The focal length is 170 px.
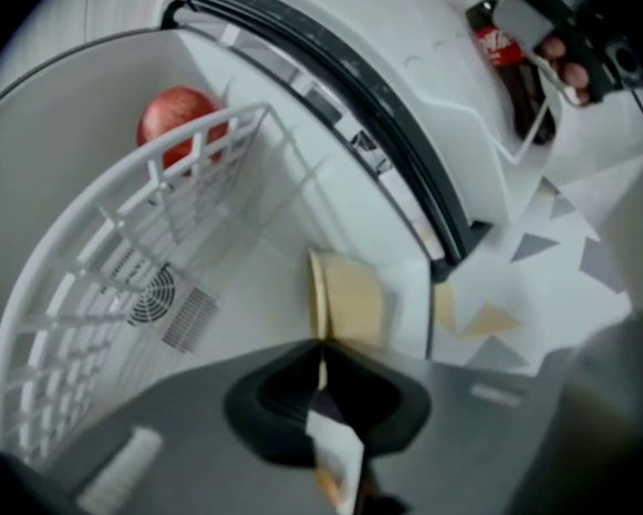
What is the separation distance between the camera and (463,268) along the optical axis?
0.192 meters

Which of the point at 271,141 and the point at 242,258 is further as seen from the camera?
the point at 242,258

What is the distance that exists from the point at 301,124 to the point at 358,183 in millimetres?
75

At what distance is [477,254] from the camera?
181 mm

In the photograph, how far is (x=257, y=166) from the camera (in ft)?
0.557

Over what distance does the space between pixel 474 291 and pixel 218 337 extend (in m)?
0.353

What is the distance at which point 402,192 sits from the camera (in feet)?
0.526

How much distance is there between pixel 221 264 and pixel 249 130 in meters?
0.188

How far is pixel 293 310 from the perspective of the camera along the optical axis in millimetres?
287

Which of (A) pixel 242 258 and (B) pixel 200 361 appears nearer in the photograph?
(B) pixel 200 361

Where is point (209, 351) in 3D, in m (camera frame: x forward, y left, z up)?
(0.189, 0.155, -0.131)

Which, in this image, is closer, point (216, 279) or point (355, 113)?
point (355, 113)

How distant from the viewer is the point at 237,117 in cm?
9.5

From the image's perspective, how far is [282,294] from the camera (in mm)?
282

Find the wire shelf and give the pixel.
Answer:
(131, 263)

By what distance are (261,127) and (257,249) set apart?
0.188 m

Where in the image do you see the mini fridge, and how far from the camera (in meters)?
(263, 212), 0.230 meters

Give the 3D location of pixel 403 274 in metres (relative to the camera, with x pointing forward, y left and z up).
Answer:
(0.207, -0.108, -0.022)

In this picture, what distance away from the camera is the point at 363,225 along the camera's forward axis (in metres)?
0.191

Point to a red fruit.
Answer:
(182, 119)
